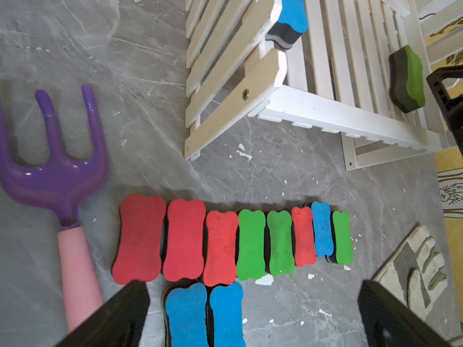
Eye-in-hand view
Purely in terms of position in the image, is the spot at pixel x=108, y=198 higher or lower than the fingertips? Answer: Higher
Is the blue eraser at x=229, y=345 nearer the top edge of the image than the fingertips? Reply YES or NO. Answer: NO
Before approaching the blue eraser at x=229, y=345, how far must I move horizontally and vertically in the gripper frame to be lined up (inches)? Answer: 0.8 inches left, then 6.4 inches down
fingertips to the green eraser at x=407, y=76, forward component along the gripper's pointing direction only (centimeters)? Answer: About 20.3 centimeters
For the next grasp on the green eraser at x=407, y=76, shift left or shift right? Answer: Right
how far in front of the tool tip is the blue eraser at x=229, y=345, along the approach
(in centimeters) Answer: About 6.3 centimeters
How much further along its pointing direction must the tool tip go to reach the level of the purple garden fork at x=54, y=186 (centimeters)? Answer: About 9.7 centimeters
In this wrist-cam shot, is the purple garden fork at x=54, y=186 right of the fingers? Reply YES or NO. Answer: NO
